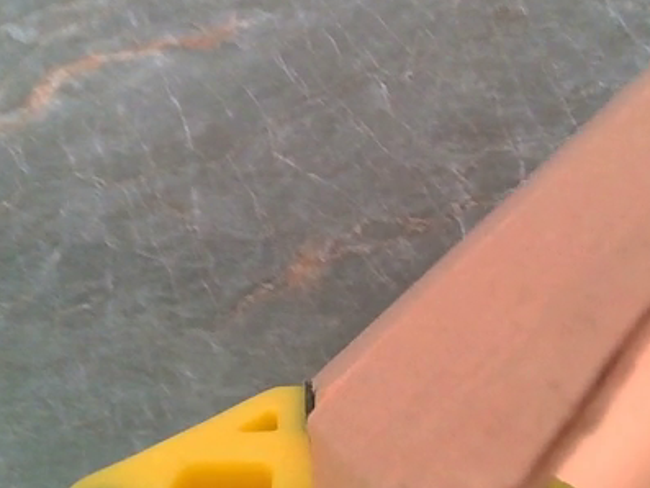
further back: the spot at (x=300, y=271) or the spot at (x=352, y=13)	The spot at (x=352, y=13)
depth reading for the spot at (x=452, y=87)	260 millimetres
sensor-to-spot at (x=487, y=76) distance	266 millimetres
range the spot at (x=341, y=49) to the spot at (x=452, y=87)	48 millimetres
